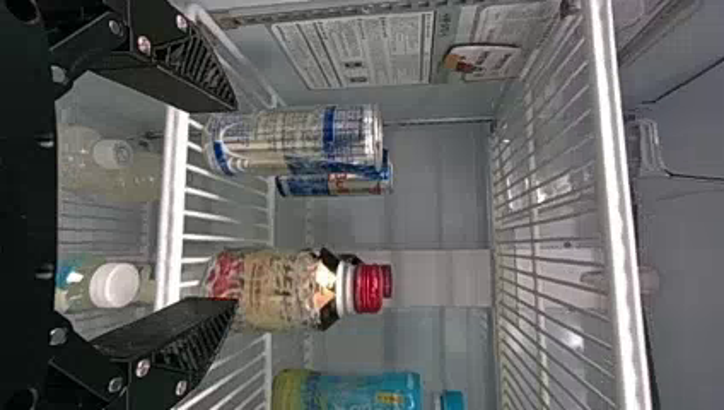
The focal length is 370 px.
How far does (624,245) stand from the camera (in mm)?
208

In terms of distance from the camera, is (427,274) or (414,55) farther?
(427,274)

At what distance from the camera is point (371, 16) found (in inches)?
11.86

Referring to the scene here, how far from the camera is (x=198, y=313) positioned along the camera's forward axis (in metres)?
0.15

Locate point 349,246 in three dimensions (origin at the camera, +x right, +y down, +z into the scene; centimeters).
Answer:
(-2.9, 6.9, 58.7)

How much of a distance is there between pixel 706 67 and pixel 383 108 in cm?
35.6

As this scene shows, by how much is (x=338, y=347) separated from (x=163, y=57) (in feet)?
1.73

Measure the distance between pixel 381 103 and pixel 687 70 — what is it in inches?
13.32

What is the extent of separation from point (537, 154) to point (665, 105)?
0.24m

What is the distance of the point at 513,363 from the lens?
46.4 centimetres

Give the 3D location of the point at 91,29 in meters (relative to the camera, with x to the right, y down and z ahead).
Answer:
(-0.073, -0.046, 0.097)

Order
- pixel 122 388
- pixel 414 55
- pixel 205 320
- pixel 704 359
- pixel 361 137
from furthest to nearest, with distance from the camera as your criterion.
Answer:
pixel 704 359 → pixel 414 55 → pixel 361 137 → pixel 205 320 → pixel 122 388

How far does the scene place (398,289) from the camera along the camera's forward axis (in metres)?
0.55

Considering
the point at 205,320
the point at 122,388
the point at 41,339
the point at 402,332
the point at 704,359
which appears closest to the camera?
the point at 41,339

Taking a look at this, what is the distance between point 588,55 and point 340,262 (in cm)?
21.6

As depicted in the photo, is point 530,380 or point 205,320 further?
point 530,380

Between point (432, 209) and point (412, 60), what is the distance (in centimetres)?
25.5

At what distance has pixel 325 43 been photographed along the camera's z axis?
0.34 metres

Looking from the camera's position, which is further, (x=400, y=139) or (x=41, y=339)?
(x=400, y=139)

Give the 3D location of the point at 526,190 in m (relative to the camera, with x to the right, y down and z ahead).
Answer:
(0.165, -0.013, 0.385)

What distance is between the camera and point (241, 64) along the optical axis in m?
0.35

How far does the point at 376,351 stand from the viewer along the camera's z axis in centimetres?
56.6

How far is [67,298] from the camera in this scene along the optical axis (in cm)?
31.4
